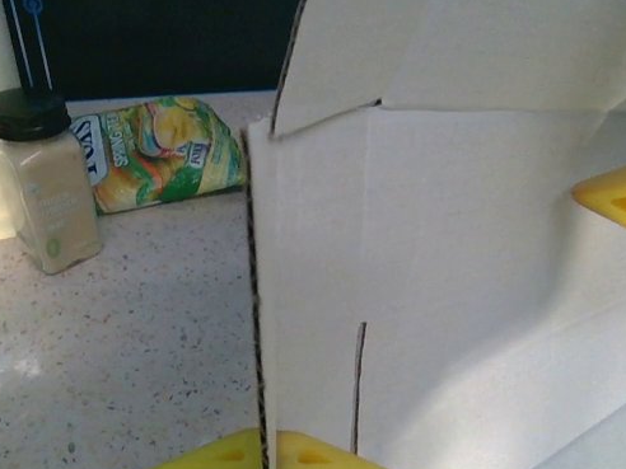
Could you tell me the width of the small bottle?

48 mm, roughly.

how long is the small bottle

It's about 108 mm long.

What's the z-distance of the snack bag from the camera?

That's 388 mm.

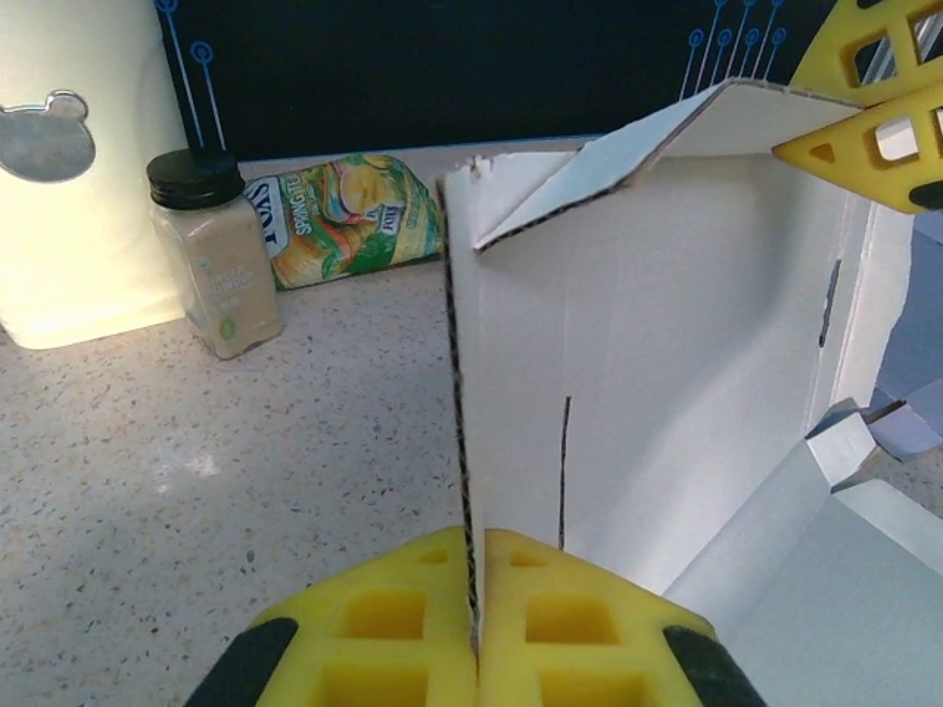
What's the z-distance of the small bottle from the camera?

That's 275 mm.

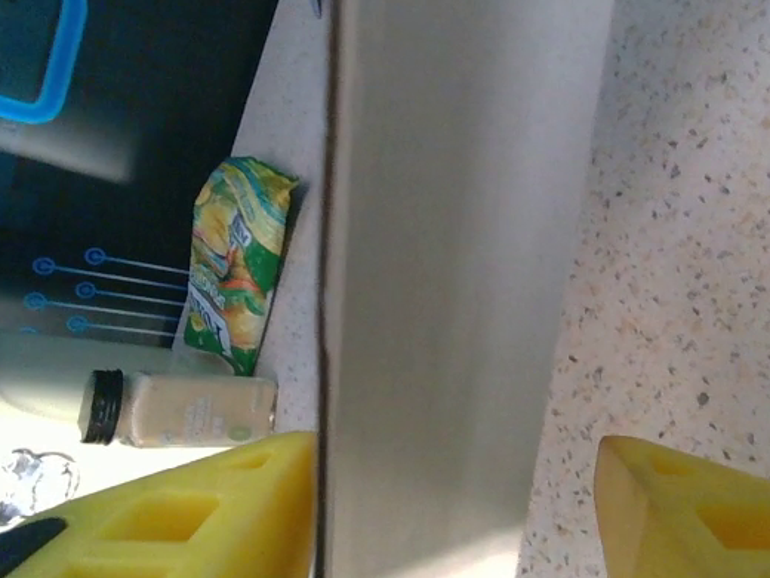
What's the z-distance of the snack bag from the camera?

That's 403 mm.

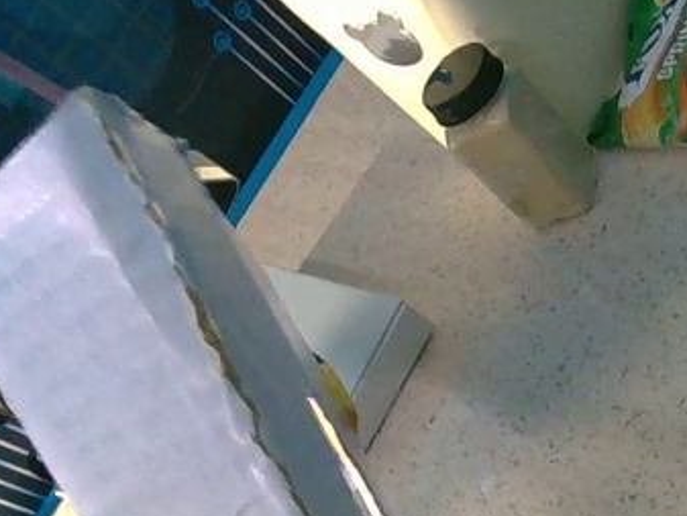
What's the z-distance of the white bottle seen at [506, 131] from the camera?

That's 400 mm.

